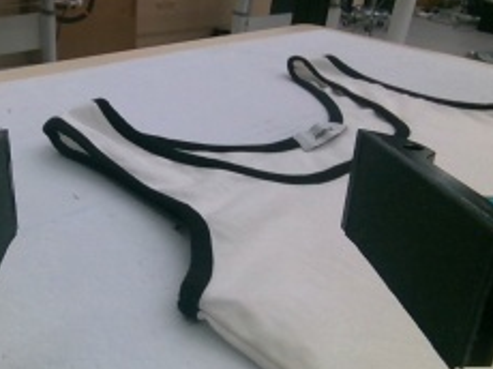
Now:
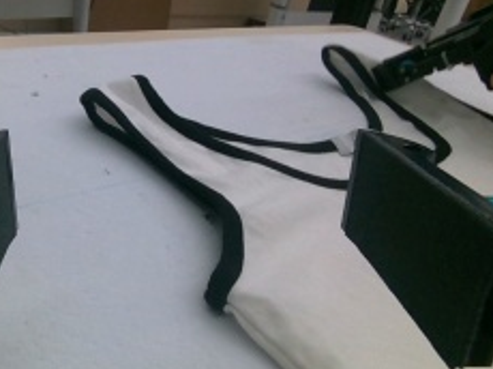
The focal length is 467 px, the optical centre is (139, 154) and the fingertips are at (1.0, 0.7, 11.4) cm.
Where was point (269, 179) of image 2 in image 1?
[234, 183]
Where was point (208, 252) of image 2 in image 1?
[179, 262]
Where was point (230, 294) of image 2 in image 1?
[201, 301]
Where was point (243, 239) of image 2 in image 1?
[211, 245]
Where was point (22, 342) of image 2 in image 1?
out of view
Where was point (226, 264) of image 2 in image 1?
[195, 272]
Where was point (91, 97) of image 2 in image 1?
[53, 126]
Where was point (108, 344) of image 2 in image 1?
[86, 367]
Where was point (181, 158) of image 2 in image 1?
[146, 174]
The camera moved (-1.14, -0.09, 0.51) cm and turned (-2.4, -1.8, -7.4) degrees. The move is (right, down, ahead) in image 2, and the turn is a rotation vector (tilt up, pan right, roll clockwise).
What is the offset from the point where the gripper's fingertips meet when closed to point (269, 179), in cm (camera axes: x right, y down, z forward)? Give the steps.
In image 1: (234, 183)
Lens distortion: small
Without the rotation = (234, 183) rotated by (2.4, 1.8, 7.4) degrees = (246, 177)
Disparity in x = 246 - 269 = -23 px
Pixels from centre = 246 - 139 = 107 px
Depth = (focal length · move right - pixels from centre · move ahead) / disparity = (467 · (-1.14) - 107 · 0.51) / (-23) = (-532.38 - 54.57) / (-23) = -586.95 / (-23) = 25.5 cm
Right of the camera = (x - centre x) · depth / focal length = (269 - 139) · 25.5 / 467 = 7.1 cm
Down from the camera = (y - centre y) · depth / focal length = (179 - 154) · 25.5 / 467 = 1.4 cm
Offset = (right, down, depth) - fingertips = (7.1, 1.4, 25.5) - (1.0, 0.7, 11.4) = (6.1, 0.7, 14.1) cm
Is that point where the fingertips would close? no
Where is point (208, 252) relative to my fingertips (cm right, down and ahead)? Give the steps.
In image 1: (179, 262)
Lens distortion: small
Without the rotation = (179, 262) rotated by (2.4, 1.8, 7.4) degrees = (180, 247)
Disparity in x = 180 - 208 = -28 px
Pixels from centre = 180 - 139 = 41 px
Depth = (focal length · move right - pixels from centre · move ahead) / disparity = (467 · (-1.14) - 41 · 0.51) / (-28) = (-532.38 - 20.91) / (-28) = -553.29 / (-28) = 19.8 cm
Right of the camera = (x - centre x) · depth / focal length = (208 - 139) · 19.8 / 467 = 2.9 cm
Down from the camera = (y - centre y) · depth / focal length = (252 - 154) · 19.8 / 467 = 4.2 cm
Offset = (right, down, depth) - fingertips = (2.9, 4.2, 19.8) - (1.0, 0.7, 11.4) = (1.9, 3.5, 8.4) cm
Is that point where the fingertips would close? no
